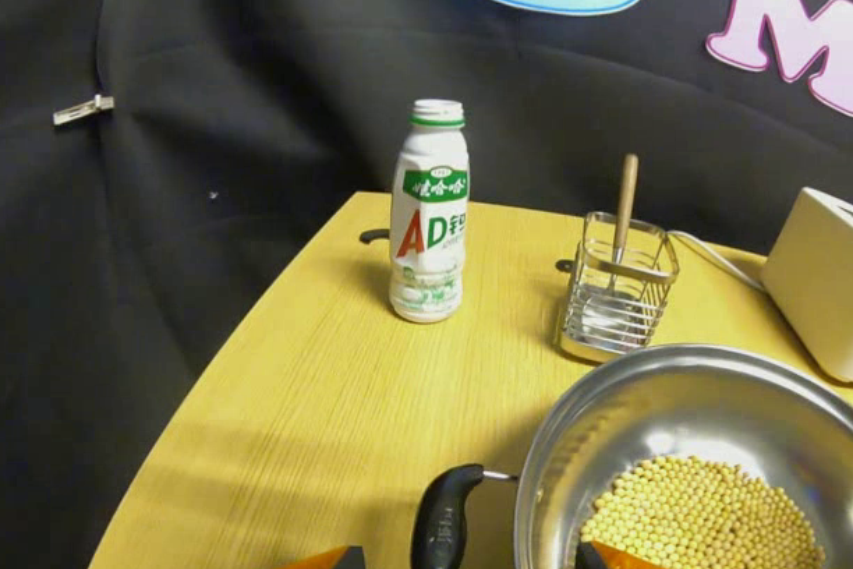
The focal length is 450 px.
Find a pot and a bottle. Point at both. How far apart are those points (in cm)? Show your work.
Pot: pixel (712, 402), depth ~ 27.2 cm
Bottle: pixel (427, 232), depth ~ 32.5 cm
Gap in the image plane ~ 23.9 cm
Depth gap = 32.5 - 27.2 = 5.3 cm
Total distance = sqrt(gap in the image plane**2 + depth gap**2) = sqrt(23.9**2 + 5.3**2) = 24.5 cm
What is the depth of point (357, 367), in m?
0.324
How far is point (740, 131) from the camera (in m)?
0.566
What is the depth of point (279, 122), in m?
0.542
